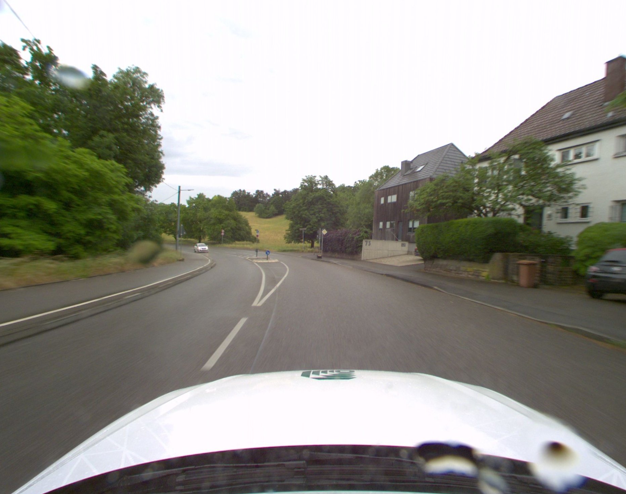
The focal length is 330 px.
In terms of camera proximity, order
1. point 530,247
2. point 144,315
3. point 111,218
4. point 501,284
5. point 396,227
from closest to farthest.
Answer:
point 144,315 → point 501,284 → point 530,247 → point 111,218 → point 396,227

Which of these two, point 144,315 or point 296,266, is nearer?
point 144,315

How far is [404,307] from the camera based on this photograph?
26.8ft

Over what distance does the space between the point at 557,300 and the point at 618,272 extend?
1802mm

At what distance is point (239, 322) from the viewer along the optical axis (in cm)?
676

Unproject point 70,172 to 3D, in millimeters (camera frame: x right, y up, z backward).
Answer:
(-9456, 2867, -13112)

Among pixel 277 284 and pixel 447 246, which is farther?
pixel 447 246

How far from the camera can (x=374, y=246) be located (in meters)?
28.9

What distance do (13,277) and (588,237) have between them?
1871cm

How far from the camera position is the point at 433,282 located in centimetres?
1247

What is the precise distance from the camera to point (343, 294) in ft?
34.5

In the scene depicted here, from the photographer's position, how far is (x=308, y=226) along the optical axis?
180 feet

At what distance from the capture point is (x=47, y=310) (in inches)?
271

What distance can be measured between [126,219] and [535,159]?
1975cm

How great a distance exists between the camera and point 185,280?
1461 centimetres

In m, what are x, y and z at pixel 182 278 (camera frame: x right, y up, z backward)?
(-5.70, -1.36, -14.55)

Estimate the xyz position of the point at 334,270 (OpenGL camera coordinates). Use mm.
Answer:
(1408, -1460, -21028)

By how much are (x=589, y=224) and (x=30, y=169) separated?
76.6 feet

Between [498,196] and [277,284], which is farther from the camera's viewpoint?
[498,196]

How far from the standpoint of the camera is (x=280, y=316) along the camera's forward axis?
7296 mm

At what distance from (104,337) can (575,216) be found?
19051 millimetres

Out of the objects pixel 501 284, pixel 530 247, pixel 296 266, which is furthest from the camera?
pixel 296 266

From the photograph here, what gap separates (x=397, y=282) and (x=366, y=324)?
7.80m
